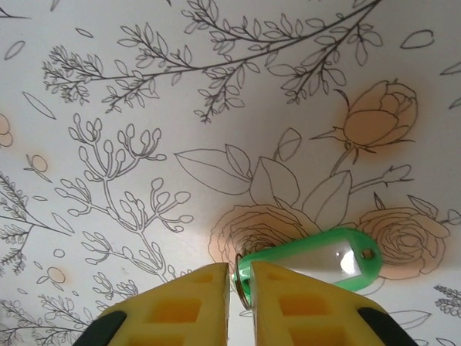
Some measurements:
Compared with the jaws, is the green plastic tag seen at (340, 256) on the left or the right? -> Right
